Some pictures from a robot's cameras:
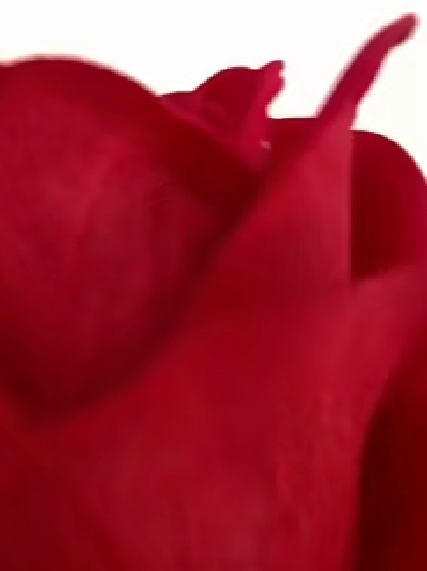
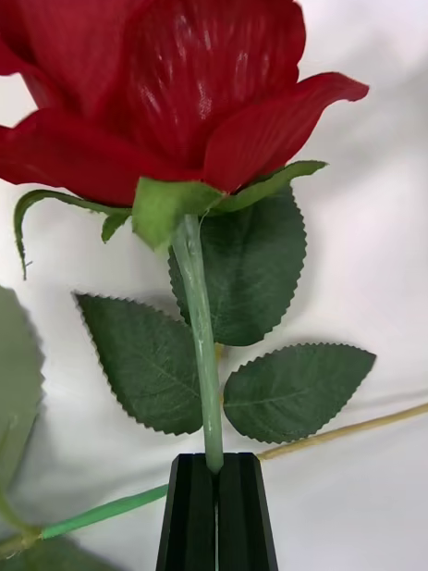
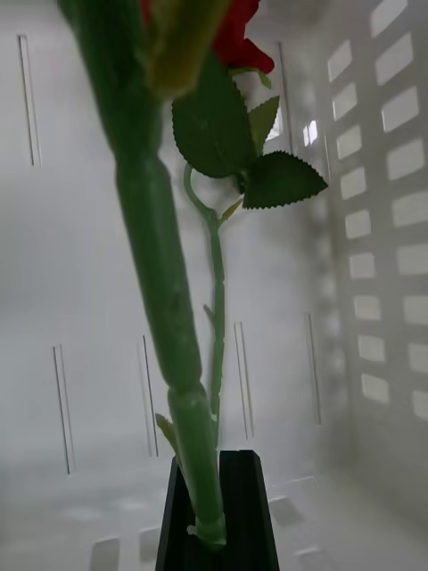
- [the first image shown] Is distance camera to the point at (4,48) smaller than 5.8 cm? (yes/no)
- no
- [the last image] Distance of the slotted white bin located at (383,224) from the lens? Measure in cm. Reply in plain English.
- The camera is 19.5 cm from the slotted white bin located at (383,224).
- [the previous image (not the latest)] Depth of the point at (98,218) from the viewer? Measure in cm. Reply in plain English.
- The point at (98,218) sits about 12.7 cm away.
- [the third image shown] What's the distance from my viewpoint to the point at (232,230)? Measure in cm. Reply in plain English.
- About 21.9 cm from the camera.
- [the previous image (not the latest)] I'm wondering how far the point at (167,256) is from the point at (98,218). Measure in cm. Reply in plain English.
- Close to 2.8 cm.
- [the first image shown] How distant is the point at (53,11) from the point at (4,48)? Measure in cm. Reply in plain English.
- About 0.9 cm, straight-line.
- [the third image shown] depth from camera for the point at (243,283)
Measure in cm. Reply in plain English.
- It's about 22.0 cm away.
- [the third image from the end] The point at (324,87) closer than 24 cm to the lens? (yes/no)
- yes
